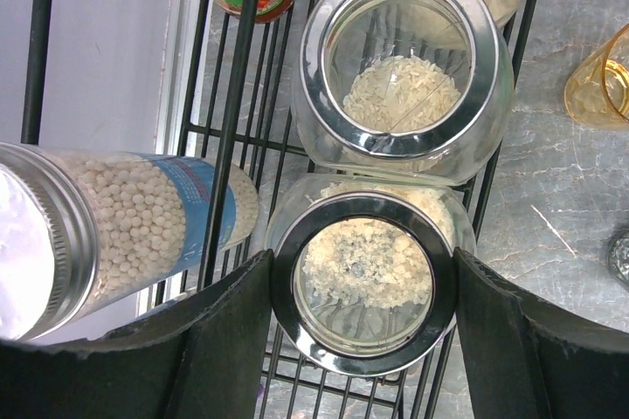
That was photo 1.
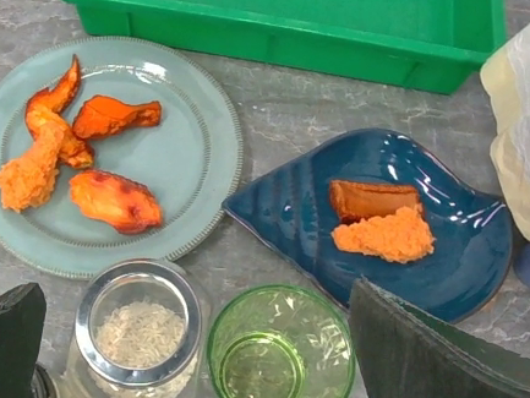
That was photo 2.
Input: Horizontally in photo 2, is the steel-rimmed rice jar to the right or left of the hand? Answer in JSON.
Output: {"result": "left"}
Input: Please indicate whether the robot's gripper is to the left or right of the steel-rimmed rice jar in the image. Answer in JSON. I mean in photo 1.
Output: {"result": "left"}
